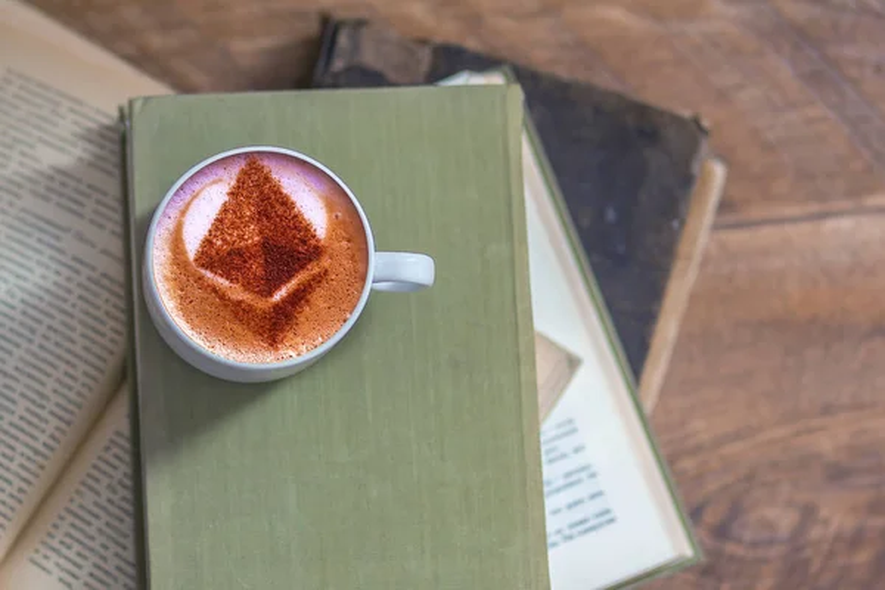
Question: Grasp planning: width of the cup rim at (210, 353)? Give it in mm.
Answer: 77mm

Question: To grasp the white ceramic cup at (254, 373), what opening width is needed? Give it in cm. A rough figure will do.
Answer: 10cm

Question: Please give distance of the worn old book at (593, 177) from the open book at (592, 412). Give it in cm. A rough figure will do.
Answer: 11cm

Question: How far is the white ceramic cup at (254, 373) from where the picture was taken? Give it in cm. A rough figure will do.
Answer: 45cm

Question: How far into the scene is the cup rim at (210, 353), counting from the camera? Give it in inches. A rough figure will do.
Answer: 17in

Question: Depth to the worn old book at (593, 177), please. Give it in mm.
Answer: 596mm

